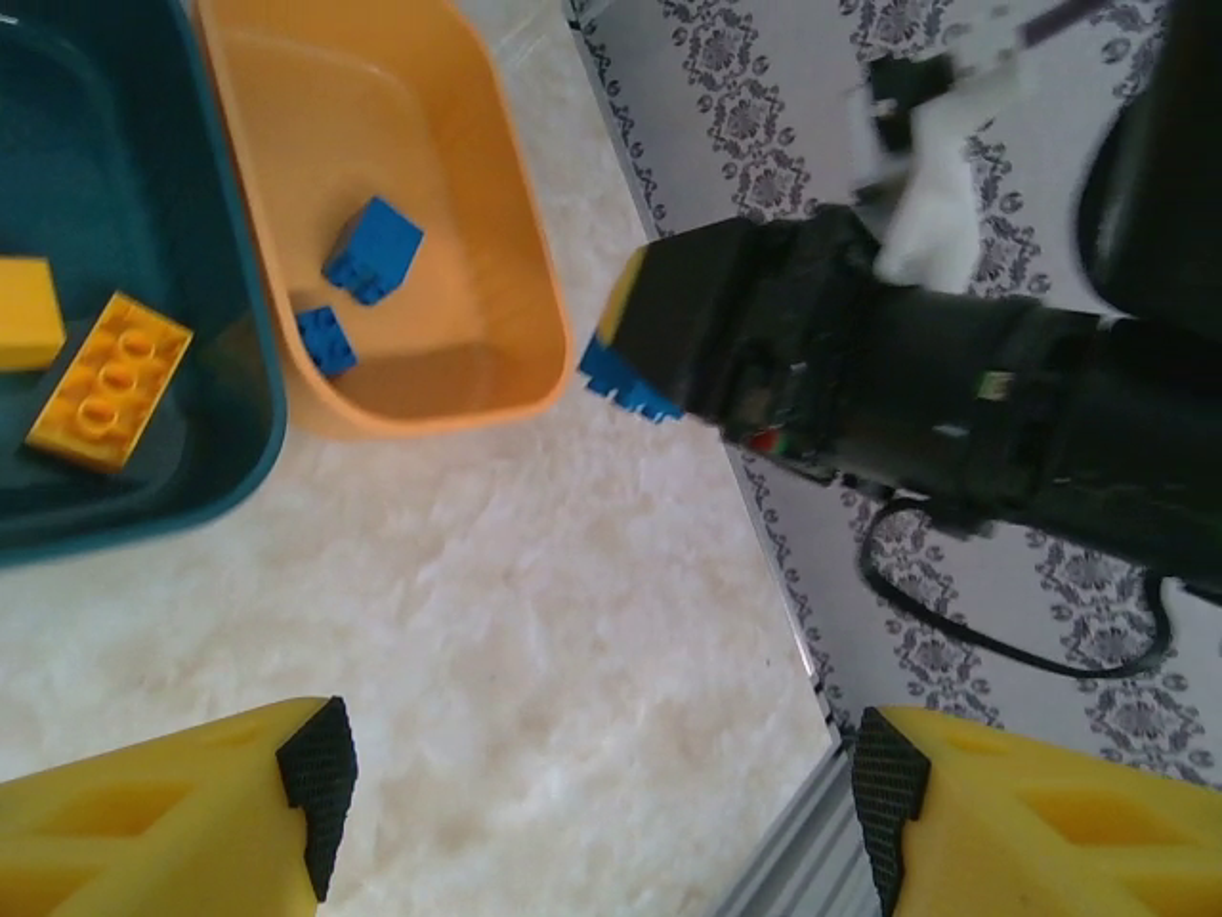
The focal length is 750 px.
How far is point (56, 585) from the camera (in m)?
0.283
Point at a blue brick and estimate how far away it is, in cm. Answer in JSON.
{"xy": [375, 249], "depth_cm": 37.7}
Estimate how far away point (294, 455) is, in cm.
36.0
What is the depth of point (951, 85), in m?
0.207
